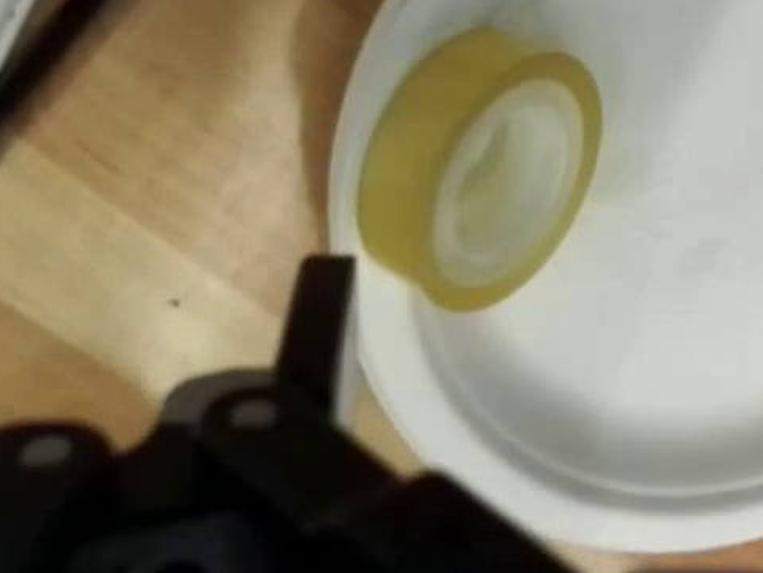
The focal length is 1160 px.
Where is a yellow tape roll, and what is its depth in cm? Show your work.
Location: (483, 147)
Opposite edges: (418, 285), (536, 48)
Size in the image = √((536 − 418)² + (285 − 48)²) = 265 px
Actual size ≈ 4.3 cm
Depth = focal length × actual size ÷ size in the image = 1160 × 4.3 ÷ 265 = 18.8 cm
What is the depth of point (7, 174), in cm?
20.0
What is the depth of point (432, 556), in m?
0.088
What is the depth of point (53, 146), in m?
0.200
